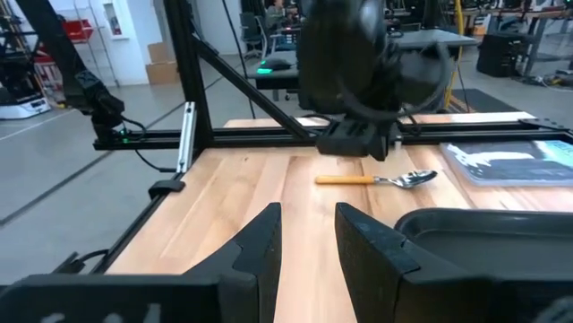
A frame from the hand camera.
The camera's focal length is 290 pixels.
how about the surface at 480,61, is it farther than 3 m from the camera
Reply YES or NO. YES
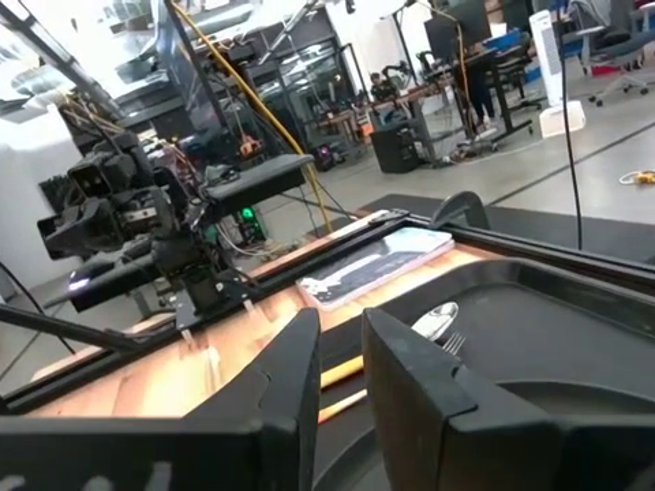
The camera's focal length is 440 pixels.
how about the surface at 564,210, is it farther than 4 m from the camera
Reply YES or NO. NO
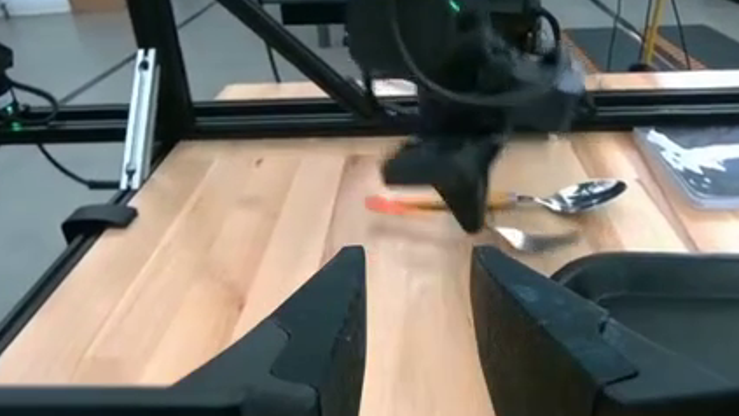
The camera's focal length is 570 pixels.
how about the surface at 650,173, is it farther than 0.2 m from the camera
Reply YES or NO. YES
